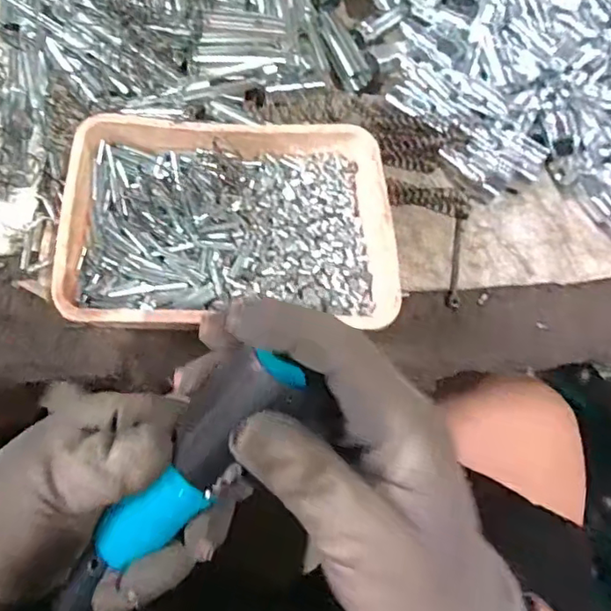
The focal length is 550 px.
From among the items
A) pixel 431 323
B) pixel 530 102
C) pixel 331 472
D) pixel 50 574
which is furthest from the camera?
pixel 530 102

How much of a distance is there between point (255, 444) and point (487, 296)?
250 mm

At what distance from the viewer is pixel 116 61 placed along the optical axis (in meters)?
0.35

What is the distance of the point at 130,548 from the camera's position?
0.24 meters

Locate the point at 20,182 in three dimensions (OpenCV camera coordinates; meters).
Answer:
(-0.194, -0.083, 0.344)

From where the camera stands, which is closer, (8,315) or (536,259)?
(8,315)

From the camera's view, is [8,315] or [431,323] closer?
[8,315]

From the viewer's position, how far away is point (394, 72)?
17.06 inches

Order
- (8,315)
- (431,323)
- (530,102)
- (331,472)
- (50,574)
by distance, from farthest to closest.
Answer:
(530,102)
(431,323)
(8,315)
(50,574)
(331,472)

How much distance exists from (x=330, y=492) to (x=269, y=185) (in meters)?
0.23

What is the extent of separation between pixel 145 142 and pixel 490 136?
262 mm

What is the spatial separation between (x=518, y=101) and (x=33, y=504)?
1.352 feet

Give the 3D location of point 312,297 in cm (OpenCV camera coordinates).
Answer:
(0.3, -0.6, 34.8)

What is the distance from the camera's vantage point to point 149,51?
0.36 meters

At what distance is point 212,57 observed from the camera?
14.31 inches

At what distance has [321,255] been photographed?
361mm

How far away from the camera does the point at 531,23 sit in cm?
42.2

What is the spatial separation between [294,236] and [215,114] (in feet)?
0.35

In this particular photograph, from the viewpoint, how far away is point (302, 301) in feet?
1.14

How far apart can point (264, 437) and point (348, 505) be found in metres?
0.04

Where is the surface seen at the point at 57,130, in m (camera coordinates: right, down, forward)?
(-0.174, -0.122, 0.353)

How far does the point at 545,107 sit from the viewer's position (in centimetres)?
42.2
